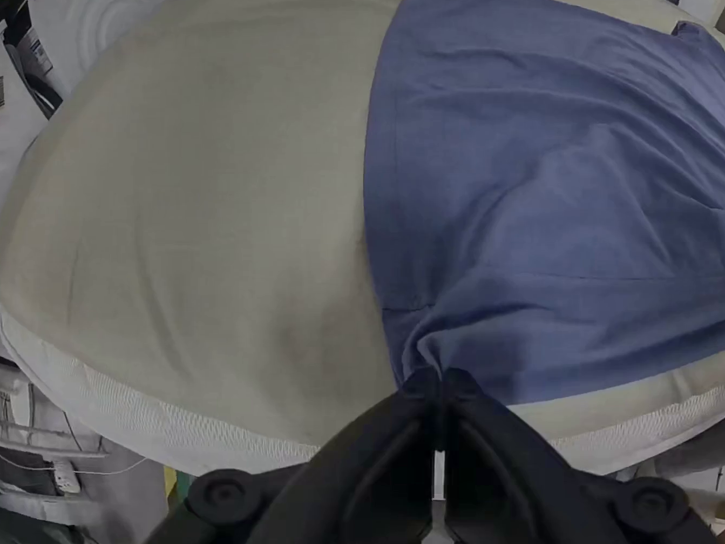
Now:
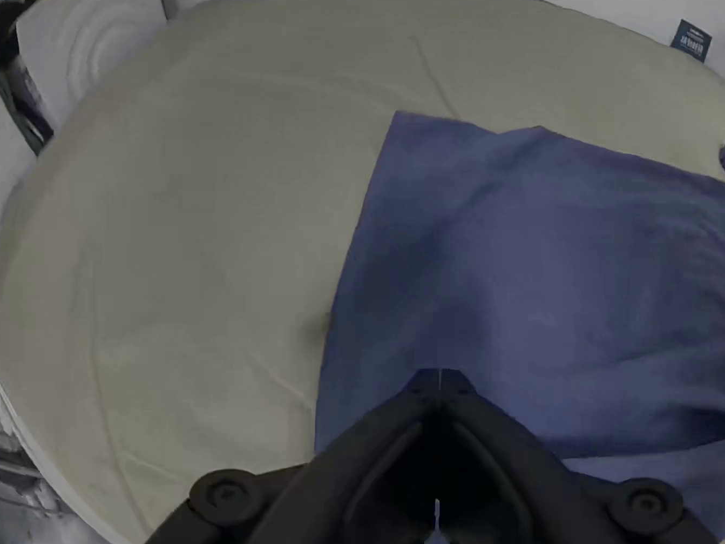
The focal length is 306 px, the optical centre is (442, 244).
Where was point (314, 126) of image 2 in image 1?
[347, 16]
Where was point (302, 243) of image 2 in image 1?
[350, 68]
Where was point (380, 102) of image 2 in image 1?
[397, 3]
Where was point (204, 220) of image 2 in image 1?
[260, 71]
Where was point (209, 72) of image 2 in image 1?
[236, 6]
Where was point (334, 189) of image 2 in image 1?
[371, 42]
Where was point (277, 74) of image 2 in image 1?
out of view
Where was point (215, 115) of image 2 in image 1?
[254, 23]
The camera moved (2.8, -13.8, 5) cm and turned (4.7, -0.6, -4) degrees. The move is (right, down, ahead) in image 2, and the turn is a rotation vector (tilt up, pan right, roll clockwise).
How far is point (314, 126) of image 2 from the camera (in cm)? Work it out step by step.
Same point in image 1: (347, 16)
Lens distortion: too large to triangulate
Depth by eye ~ 25.2 cm
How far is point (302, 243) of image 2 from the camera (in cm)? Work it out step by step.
Same point in image 1: (350, 68)
Lens distortion: too large to triangulate
Depth by eye ~ 19.4 cm
